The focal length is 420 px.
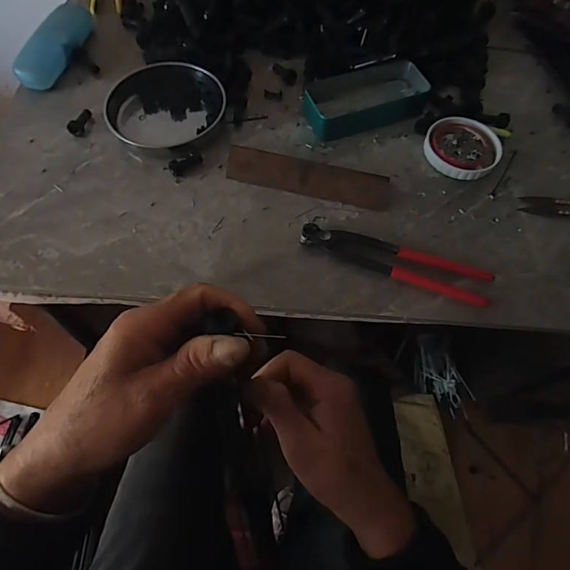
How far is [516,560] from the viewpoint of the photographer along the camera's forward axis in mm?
1037

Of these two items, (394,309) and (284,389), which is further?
(394,309)

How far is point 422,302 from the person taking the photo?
42.6cm

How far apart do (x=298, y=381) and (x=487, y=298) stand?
247 mm

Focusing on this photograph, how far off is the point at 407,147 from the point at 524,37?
329 mm

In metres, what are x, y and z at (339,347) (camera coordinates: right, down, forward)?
(0.149, 0.168, 1.141)

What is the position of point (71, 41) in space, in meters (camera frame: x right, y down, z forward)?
(-0.285, -0.325, 0.563)

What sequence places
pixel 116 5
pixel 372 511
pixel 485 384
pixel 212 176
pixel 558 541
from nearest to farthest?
pixel 372 511 → pixel 212 176 → pixel 116 5 → pixel 485 384 → pixel 558 541

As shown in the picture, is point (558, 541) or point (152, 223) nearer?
point (152, 223)

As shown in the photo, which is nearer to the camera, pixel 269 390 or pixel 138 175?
pixel 269 390

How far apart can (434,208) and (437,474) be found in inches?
34.40

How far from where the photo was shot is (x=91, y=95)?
1.826 feet

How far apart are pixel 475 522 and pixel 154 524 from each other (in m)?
0.968

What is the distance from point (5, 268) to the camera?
1.414ft

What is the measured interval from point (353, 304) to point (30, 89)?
0.496 m

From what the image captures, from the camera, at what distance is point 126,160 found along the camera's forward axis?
50.4cm

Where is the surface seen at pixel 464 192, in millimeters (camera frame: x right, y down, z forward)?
(213, -110, 493)

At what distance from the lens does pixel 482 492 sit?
3.712ft

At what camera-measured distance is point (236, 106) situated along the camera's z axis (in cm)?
53.9

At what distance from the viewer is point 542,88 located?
1.920 feet

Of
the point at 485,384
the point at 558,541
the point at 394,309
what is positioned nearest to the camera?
the point at 394,309

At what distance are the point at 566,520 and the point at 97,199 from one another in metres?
1.514

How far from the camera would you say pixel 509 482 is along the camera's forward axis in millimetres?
1107
